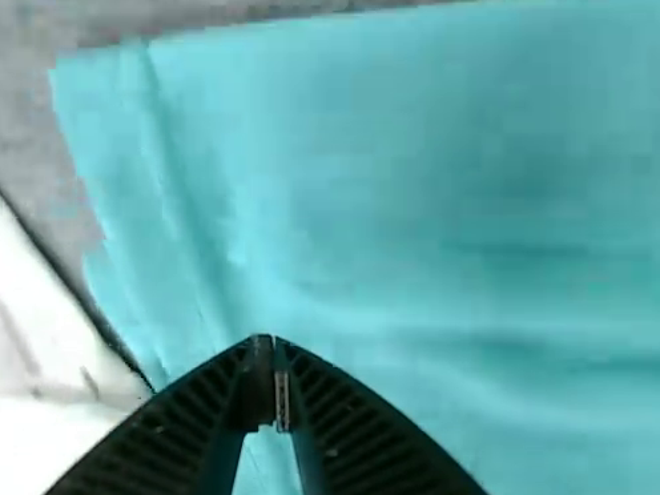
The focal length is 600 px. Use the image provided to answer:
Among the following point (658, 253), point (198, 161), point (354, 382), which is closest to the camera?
point (354, 382)

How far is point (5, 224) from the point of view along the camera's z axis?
0.425 ft

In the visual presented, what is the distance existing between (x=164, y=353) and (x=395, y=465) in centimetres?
8.2

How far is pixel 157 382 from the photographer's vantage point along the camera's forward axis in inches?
6.17

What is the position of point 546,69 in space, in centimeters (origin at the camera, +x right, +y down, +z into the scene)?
(4.4, -3.6, 12.8)

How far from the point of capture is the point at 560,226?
0.147 m

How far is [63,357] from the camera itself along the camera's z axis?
5.75 inches

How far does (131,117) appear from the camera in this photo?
122 mm

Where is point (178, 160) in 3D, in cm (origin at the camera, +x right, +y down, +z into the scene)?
(-3.2, -1.9, 12.9)

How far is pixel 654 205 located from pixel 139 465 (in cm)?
12.6

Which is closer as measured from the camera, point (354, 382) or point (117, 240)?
point (354, 382)

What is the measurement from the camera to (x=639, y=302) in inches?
6.23

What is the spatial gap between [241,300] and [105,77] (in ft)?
0.194

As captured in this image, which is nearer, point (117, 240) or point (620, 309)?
point (117, 240)

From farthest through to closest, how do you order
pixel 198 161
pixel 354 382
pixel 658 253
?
pixel 658 253, pixel 198 161, pixel 354 382

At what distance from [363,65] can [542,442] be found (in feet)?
0.398

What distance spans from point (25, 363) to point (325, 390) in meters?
0.083

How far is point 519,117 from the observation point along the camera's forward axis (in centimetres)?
13.2

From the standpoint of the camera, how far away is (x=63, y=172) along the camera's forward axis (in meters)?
0.127

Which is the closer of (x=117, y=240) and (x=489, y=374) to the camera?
(x=117, y=240)

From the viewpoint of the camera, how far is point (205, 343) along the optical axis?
0.152m

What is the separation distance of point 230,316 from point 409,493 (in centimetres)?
7.6

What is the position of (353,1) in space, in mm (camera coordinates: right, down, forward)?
(4, -47, 117)
